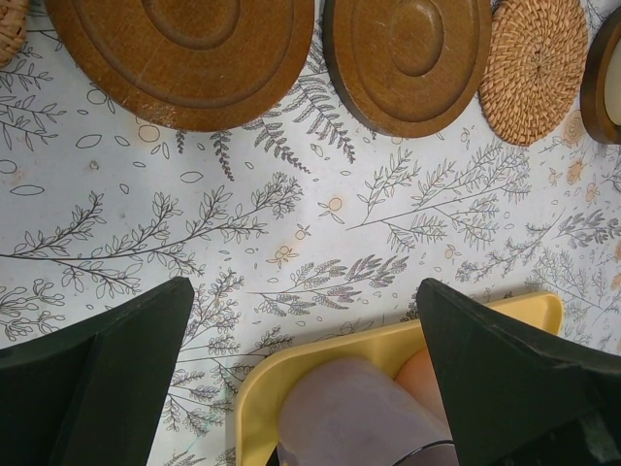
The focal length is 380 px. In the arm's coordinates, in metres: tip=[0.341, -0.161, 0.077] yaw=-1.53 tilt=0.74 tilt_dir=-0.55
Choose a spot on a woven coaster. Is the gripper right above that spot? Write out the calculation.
Woven coaster: pixel (539, 38)
Spot straight below the gripper: (249, 242)
Error right in the picture ≈ 0.202 m
Error up in the picture ≈ 0.120 m
Picture right, in the arm's axes = (cos(yaw), sin(yaw)) = (cos(-1.53), sin(-1.53)) = (0.041, -0.999)
Picture up, in the arm's axes = (-sin(yaw), cos(yaw)) = (0.999, 0.041)
Move = error right × picture right + error up × picture up = 0.202 × (0.041, -0.999) + 0.120 × (0.999, 0.041) = (0.128, -0.197) m
Target = tip + move = (0.341, -0.161) + (0.128, -0.197) = (0.469, -0.358) m
Distance to move = √(0.128² + (-0.197)²) = 0.235 m
Lined up (within 0.02 m)? 0.235 ≥ 0.02, so no
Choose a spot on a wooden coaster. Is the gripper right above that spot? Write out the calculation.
Wooden coaster: pixel (199, 65)
Spot straight below the gripper: (249, 242)
Error right in the picture ≈ -0.023 m
Error up in the picture ≈ 0.086 m
Picture right, in the arm's axes = (cos(yaw), sin(yaw)) = (cos(-1.53), sin(-1.53)) = (0.041, -0.999)
Picture up, in the arm's axes = (-sin(yaw), cos(yaw)) = (0.999, 0.041)
Move = error right × picture right + error up × picture up = -0.023 × (0.041, -0.999) + 0.086 × (0.999, 0.041) = (0.085, 0.027) m
Target = tip + move = (0.341, -0.161) + (0.085, 0.027) = (0.426, -0.134) m
Distance to move = √(0.085² + 0.027²) = 0.089 m
Lined up (within 0.02 m)? 0.089 ≥ 0.02, so no
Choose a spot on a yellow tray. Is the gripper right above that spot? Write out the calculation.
Yellow tray: pixel (391, 345)
Spot straight below the gripper: (249, 242)
Error right in the picture ≈ 0.100 m
Error up in the picture ≈ -0.089 m
Picture right, in the arm's axes = (cos(yaw), sin(yaw)) = (cos(-1.53), sin(-1.53)) = (0.041, -0.999)
Picture up, in the arm's axes = (-sin(yaw), cos(yaw)) = (0.999, 0.041)
Move = error right × picture right + error up × picture up = 0.100 × (0.041, -0.999) + (-0.089) × (0.999, 0.041) = (-0.085, -0.104) m
Target = tip + move = (0.341, -0.161) + (-0.085, -0.104) = (0.256, -0.265) m
Distance to move = √((-0.085)² + (-0.104)²) = 0.134 m
Lined up (within 0.02 m)? 0.134 ≥ 0.02, so no
